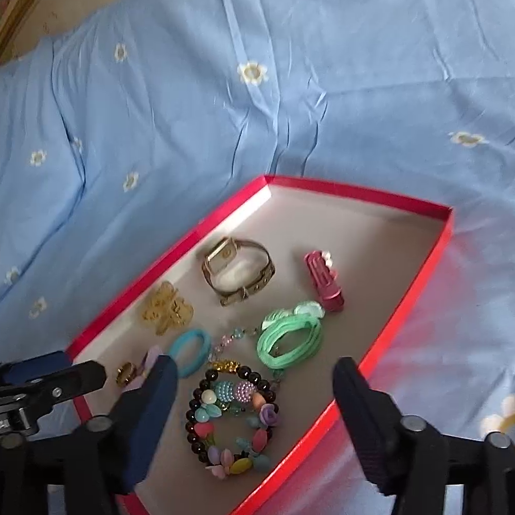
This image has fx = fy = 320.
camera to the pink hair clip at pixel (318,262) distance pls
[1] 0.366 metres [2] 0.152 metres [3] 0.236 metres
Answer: [3] 0.236 metres
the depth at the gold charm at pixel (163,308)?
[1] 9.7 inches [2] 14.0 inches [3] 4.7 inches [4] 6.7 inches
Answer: [1] 9.7 inches
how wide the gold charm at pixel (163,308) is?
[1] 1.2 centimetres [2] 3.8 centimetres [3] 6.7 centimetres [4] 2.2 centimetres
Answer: [2] 3.8 centimetres
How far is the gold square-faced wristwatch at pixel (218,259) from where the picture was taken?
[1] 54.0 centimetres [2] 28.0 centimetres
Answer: [2] 28.0 centimetres
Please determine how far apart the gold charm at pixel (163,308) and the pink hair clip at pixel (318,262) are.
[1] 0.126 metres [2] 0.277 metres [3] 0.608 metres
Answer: [1] 0.126 metres
